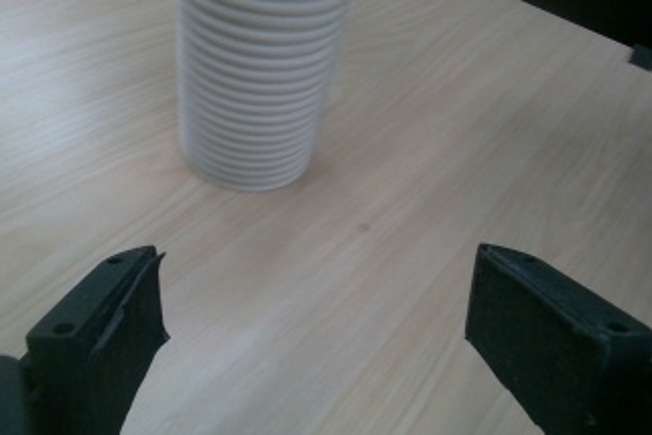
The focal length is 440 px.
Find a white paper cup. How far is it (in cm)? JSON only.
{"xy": [258, 45], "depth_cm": 17.0}
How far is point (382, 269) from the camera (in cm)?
21.2
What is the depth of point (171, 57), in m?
0.300
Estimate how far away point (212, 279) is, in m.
0.195
